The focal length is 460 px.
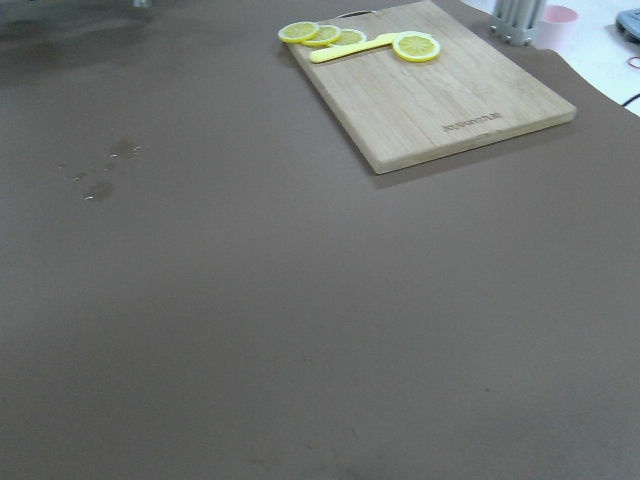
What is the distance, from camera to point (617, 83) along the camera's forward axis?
0.748m

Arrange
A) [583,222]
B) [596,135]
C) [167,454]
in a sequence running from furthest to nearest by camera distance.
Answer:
[596,135] → [583,222] → [167,454]

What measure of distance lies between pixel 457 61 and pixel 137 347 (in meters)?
0.490

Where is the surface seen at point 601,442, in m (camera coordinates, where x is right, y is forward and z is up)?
(0.175, 0.287, -0.128)

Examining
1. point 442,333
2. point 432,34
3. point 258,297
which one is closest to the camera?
point 442,333

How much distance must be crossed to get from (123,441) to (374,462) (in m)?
0.161

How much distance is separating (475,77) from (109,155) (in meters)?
0.428

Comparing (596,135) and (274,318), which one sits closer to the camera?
(274,318)

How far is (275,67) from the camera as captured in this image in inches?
24.27

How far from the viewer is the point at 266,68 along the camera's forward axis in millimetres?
615

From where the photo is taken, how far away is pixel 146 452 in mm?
292

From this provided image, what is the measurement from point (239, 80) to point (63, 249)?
1.016 feet

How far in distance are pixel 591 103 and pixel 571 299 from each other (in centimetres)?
29.1

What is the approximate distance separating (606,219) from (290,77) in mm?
398

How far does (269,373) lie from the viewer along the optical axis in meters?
0.326

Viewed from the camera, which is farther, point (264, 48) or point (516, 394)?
point (264, 48)

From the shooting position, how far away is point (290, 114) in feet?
1.774

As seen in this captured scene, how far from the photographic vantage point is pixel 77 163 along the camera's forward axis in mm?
493

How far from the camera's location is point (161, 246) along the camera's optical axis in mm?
410

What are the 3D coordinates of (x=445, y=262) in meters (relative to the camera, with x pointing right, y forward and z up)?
(0.104, 0.387, -0.020)

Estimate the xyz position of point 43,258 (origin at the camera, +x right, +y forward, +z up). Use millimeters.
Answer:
(-243, 404, -17)

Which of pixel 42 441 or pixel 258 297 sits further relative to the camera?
pixel 258 297

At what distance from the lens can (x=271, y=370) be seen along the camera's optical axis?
32.7cm
